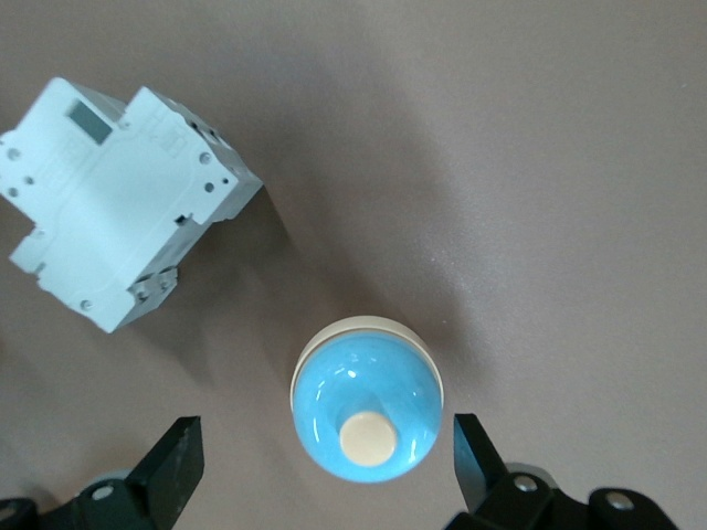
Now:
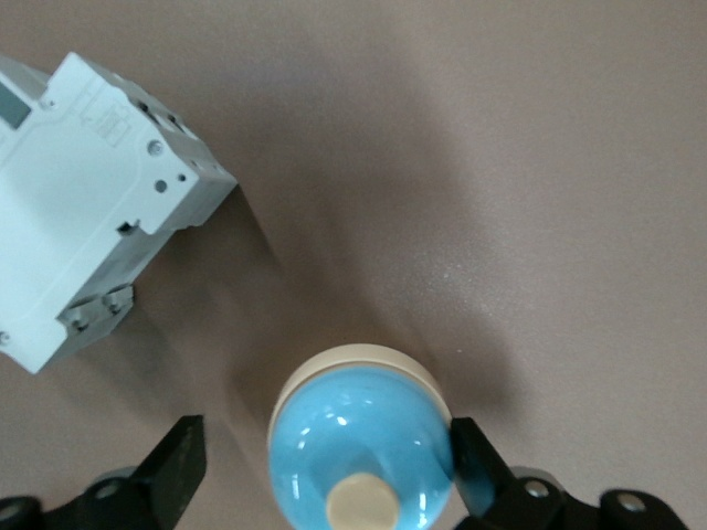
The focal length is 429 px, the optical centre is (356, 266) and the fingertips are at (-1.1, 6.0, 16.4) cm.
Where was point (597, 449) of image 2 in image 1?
[558, 404]
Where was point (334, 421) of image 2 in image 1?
[345, 374]
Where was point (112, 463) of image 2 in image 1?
[159, 415]
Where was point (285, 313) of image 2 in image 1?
[302, 290]
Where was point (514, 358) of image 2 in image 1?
[489, 327]
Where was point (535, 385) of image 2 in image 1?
[507, 351]
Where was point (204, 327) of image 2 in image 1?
[235, 302]
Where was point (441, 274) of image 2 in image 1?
[428, 258]
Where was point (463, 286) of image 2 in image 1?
[447, 268]
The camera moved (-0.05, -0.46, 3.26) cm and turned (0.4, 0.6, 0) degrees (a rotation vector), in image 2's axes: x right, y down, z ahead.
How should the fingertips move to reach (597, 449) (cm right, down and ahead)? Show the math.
Same point in image 1: (558, 404)
Lens distortion: small
With the camera's turn undone = (558, 404) rotated by (-0.4, -0.6, 0) degrees = (553, 407)
Disparity in x = 553 − 597 = -44 px
Pixels from centre = 553 − 356 = 197 px
Depth = (focal length × move right − pixels from centre × move ahead) ÷ disparity = (429 × (-0.05) − 197 × 3.26) ÷ (-44) = (-21.45 − 642.22) ÷ (-44) = -663.67 ÷ (-44) = 15.1 cm
Right of the camera = (x − centre x) × depth ÷ focal length = (597 − 356) × 15.1 ÷ 429 = 8.5 cm
Down from the camera = (y − centre y) × depth ÷ focal length = (449 − 266) × 15.1 ÷ 429 = 6.4 cm
From the fingertips = (right, down, depth) − fingertips = (8.5, 6.4, 15.1) − (-1.1, 6.0, 16.4) = (9.6, 0.4, -1.3) cm
Would the fingertips close on that exact spot? no
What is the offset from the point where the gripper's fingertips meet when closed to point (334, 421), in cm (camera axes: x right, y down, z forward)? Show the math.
Same point in image 1: (345, 374)
Lens distortion: small
With the camera's turn undone = (345, 374) rotated by (-0.4, -0.6, 0) degrees = (340, 377)
Disparity in y = 377 − 421 = -44 px
Pixels from centre = 377 − 266 = 111 px
Depth = (focal length × move down − pixels from centre × move ahead) ÷ disparity = (429 × (-0.46) − 111 × 3.26) ÷ (-44) = (-197.34 − 361.86) ÷ (-44) = -559.2 ÷ (-44) = 12.7 cm
Right of the camera = (x − centre x) × depth ÷ focal length = (334 − 356) × 12.7 ÷ 429 = -0.7 cm
Down from the camera = (y − centre y) × depth ÷ focal length = (421 − 266) × 12.7 ÷ 429 = 4.6 cm
From the fingertips = (right, down, depth) − fingertips = (-0.7, 4.6, 12.7) − (-1.1, 6.0, 16.4) = (0.4, -1.4, -3.7) cm
Would the fingertips close on that exact spot? maybe
